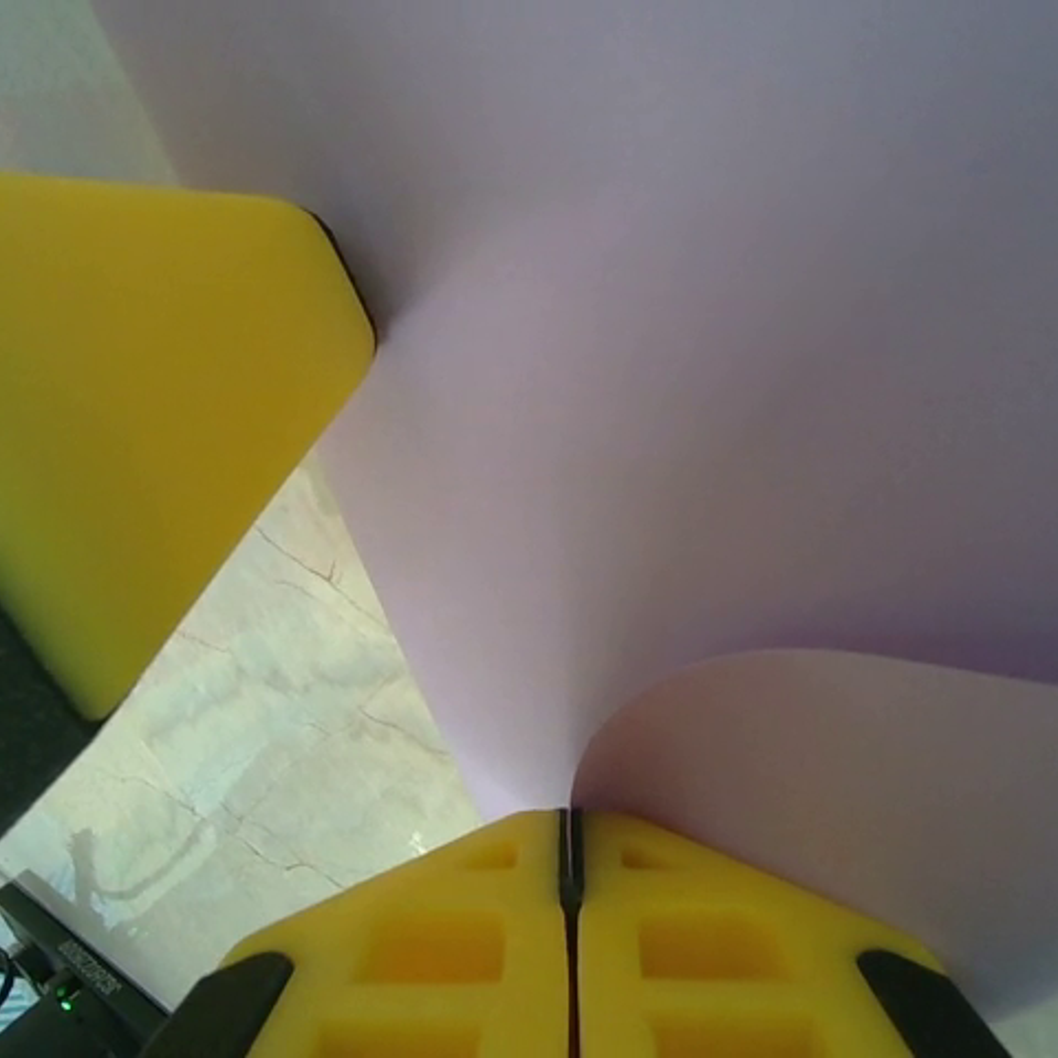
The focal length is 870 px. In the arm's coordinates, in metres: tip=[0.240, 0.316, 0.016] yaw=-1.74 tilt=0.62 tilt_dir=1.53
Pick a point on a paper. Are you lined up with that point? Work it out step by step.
Paper: at (1037, 827)
Where the gripper would land if lowered straight down: (605, 819)
Gap right in the picture ≈ 0.038 m
Gap up in the picture ≈ 0.026 m
Picture right, in the arm's axes = (cos(yaw), sin(yaw)) = (cos(-1.74), sin(-1.74)) = (-0.168, -0.986)
Picture up, in the arm's axes = (-sin(yaw), cos(yaw)) = (0.986, -0.168)
Move = gap right × picture right + gap up × picture up = 0.038 × (-0.168, -0.986) + 0.026 × (0.986, -0.168) = (0.019, -0.042) m
Goal = tip + move = (0.240, 0.316) + (0.019, -0.042) = (0.259, 0.274) m
Distance to move = √(0.019² + (-0.042)²) = 0.046 m
Lined up (within 0.02 m)? 0.046 ≥ 0.02, so no
